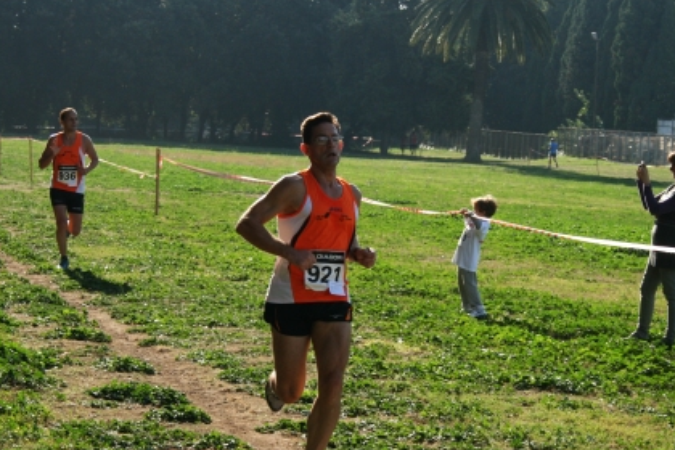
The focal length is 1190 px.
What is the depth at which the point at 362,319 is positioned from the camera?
482 inches

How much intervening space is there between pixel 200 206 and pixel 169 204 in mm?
675

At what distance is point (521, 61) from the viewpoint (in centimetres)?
6440

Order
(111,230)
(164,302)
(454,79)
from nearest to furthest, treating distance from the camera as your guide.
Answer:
(164,302) → (111,230) → (454,79)

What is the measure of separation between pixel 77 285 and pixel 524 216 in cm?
1532

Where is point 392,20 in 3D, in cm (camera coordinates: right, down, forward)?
(371, -1372, 7968)

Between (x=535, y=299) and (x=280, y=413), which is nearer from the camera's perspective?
(x=280, y=413)

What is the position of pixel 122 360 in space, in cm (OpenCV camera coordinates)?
(-170, 108, 942)

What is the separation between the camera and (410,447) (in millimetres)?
7461

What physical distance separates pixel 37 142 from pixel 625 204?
119 feet

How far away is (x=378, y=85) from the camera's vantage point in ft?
259

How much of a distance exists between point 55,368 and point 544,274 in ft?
31.1

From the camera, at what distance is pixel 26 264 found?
1503cm

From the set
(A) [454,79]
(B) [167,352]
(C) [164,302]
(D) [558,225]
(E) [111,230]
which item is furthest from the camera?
(A) [454,79]

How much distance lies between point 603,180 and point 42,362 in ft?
148

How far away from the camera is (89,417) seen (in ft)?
25.5

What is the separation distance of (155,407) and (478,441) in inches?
87.4

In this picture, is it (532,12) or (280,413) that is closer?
(280,413)

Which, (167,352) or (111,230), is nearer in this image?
(167,352)

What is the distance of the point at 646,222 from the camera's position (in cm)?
2725

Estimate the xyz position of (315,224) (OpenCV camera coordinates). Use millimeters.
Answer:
(-119, -4, 6546)

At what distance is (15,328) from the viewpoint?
10.6 meters

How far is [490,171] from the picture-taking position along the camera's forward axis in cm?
5753
